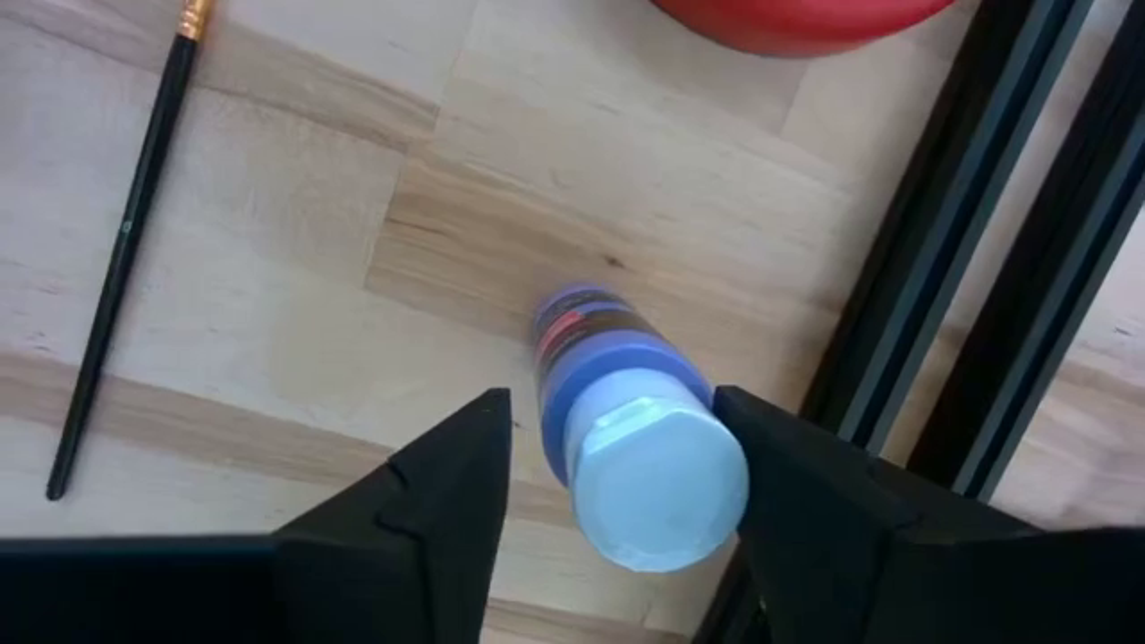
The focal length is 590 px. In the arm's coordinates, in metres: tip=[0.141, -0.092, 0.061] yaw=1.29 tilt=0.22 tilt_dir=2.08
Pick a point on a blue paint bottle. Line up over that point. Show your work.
Blue paint bottle: pixel (591, 340)
Where the gripper would land: (625, 416)
Gap right in the image ≈ -0.006 m
Gap up in the image ≈ 0.014 m
Image right, in the arm's axes = (cos(yaw), sin(yaw)) = (cos(1.29), sin(1.29)) = (0.277, 0.961)
Image up, in the arm's axes = (-sin(yaw), cos(yaw)) = (-0.961, 0.277)
Move = gap right × image right + gap up × image up = -0.006 × (0.277, 0.961) + 0.014 × (-0.961, 0.277) = (-0.015, -0.002) m
Target = tip + move = (0.141, -0.092) + (-0.015, -0.002) = (0.126, -0.094) m
Length of the move = √((-0.015)² + (-0.002)²) = 0.015 m
Lined up already (within 0.02 m)? 0.015 < 0.02, so yes
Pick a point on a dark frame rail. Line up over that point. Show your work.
Dark frame rail: pixel (1015, 313)
Where the gripper would land: (625, 416)
Gap right in the image ≈ 0.155 m
Gap up in the image ≈ 0.002 m
Image right, in the arm's axes = (cos(yaw), sin(yaw)) = (cos(1.29), sin(1.29)) = (0.277, 0.961)
Image up, in the arm's axes = (-sin(yaw), cos(yaw)) = (-0.961, 0.277)
Move = gap right × image right + gap up × image up = 0.155 × (0.277, 0.961) + 0.002 × (-0.961, 0.277) = (0.041, 0.150) m
Target = tip + move = (0.141, -0.092) + (0.041, 0.150) = (0.182, 0.058) m
Length of the move = √(0.041² + 0.150²) = 0.156 m
Lined up already (within 0.02 m)? 0.156 ≥ 0.02, so no
